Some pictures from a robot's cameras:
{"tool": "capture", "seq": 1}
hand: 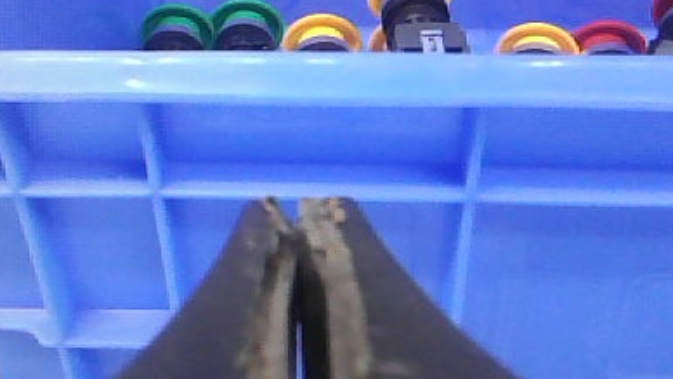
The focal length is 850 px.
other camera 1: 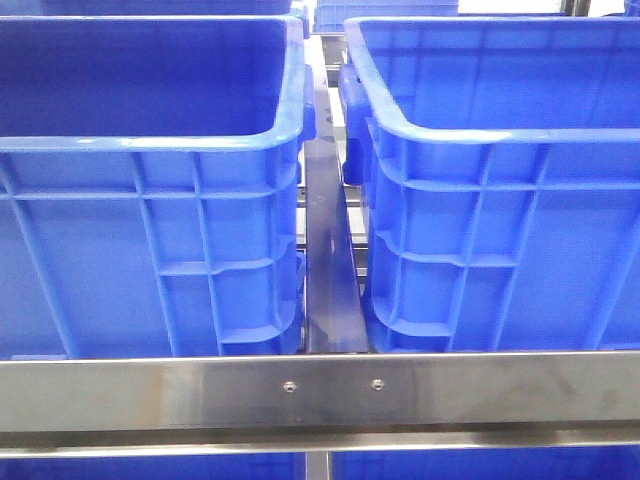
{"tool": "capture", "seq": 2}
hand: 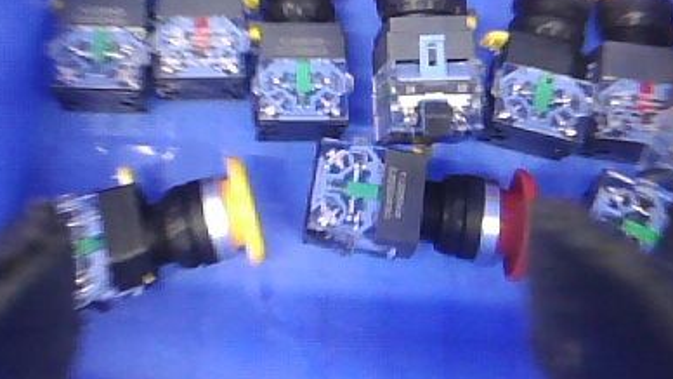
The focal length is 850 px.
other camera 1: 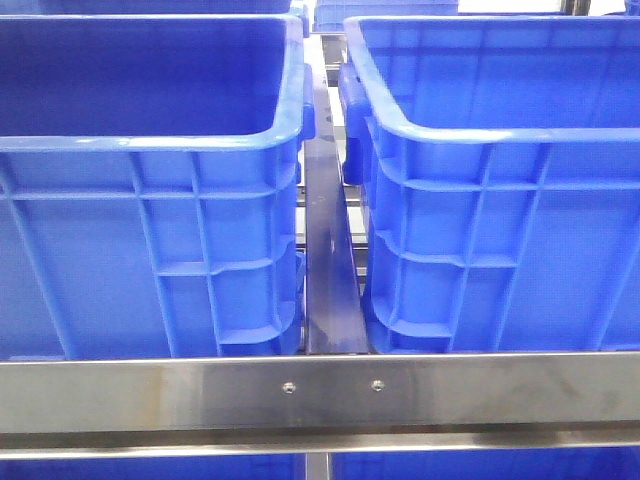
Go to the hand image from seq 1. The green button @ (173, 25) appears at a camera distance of 40.5 cm.
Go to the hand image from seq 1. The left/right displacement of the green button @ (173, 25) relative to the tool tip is 5.2 cm left.
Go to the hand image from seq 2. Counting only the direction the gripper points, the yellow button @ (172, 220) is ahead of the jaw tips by 14.1 cm.
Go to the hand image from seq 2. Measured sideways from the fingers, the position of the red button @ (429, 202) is 4.7 cm right.
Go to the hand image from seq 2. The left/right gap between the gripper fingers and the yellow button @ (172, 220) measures 3.6 cm left.
